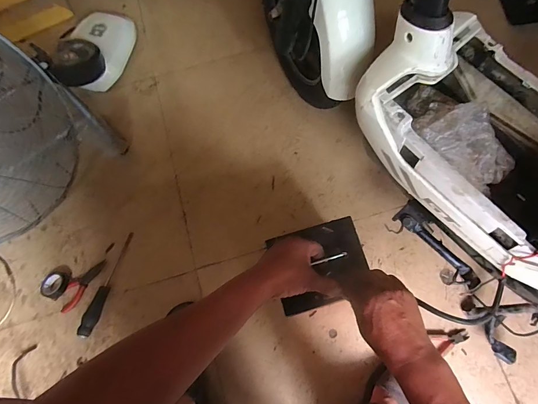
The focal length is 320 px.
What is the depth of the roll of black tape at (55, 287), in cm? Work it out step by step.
Opposite edges: (60, 271), (48, 298)
Actual size ≈ 7.2 cm
Size in pixels = √((60 − 48)² + (298 − 271)²) = 30 px
Depth = focal length × actual size / size in pixels = 320 × 7.2 / 30 = 76.8 cm
